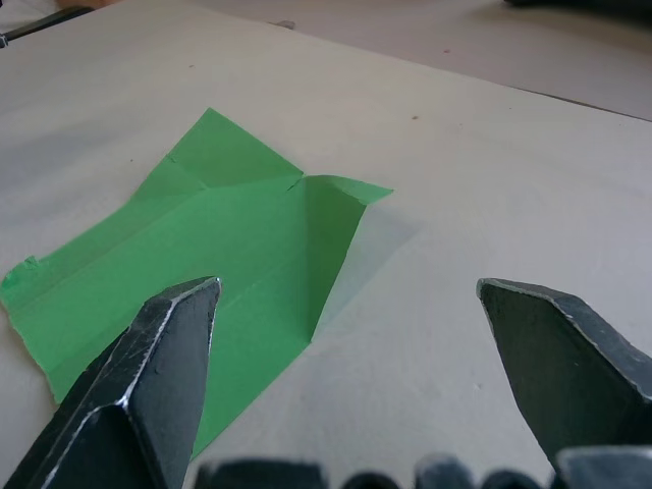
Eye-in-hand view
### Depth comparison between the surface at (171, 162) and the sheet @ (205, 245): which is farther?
The surface at (171, 162).

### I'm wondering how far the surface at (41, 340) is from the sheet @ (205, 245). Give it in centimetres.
Around 7.6 centimetres.

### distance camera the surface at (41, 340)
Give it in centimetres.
Around 16.0 centimetres.

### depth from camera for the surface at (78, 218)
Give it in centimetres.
Around 21.6 centimetres.

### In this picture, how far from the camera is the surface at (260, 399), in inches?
Around 5.0 inches.

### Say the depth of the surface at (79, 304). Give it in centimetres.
Around 17.1 centimetres.

